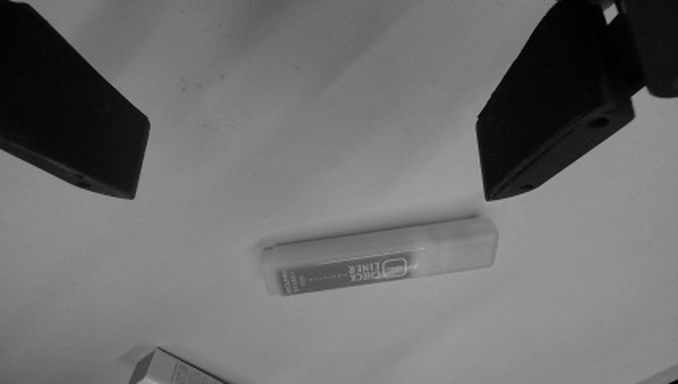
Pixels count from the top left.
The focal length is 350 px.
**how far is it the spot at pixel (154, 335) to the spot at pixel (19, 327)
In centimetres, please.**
6.5

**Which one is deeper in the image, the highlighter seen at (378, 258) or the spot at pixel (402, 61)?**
highlighter seen at (378, 258)

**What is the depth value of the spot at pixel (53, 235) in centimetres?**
15.8

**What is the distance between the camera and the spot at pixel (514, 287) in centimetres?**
21.8

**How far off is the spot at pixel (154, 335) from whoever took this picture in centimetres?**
19.9

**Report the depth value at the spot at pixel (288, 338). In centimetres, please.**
21.5

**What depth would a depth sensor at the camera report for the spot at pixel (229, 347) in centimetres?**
21.3

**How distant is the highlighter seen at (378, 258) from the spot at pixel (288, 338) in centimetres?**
9.0

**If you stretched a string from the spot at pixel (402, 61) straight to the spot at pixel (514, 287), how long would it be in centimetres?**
16.2

